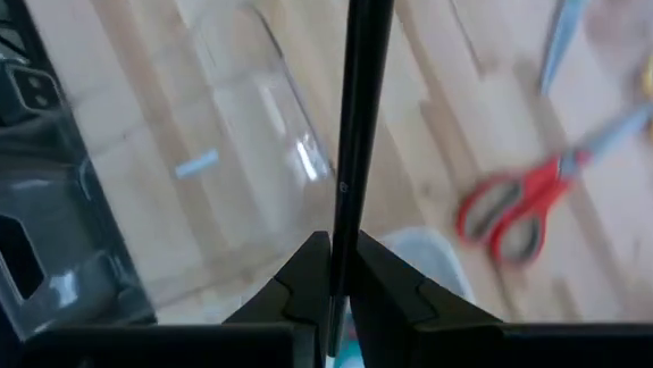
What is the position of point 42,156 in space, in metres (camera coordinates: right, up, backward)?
(-0.250, 0.025, -0.312)

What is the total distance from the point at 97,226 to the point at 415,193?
303 mm

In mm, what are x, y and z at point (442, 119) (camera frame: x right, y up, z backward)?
(98, 55, -320)

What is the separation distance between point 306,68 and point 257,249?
16.9 cm

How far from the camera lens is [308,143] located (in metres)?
0.332

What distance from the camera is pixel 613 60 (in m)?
0.305

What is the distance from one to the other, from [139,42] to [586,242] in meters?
0.435

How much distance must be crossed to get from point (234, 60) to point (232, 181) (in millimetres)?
110

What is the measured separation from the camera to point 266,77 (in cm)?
33.3

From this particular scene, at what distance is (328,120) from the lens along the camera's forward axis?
329mm

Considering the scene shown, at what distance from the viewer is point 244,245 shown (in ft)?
1.118

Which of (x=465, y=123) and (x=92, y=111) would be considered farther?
(x=92, y=111)

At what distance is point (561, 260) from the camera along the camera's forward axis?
12.44 inches

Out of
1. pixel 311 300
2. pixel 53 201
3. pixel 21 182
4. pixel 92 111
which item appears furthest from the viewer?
pixel 92 111

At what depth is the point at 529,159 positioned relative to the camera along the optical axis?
315mm

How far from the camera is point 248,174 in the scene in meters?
0.338

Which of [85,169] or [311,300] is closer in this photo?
[311,300]
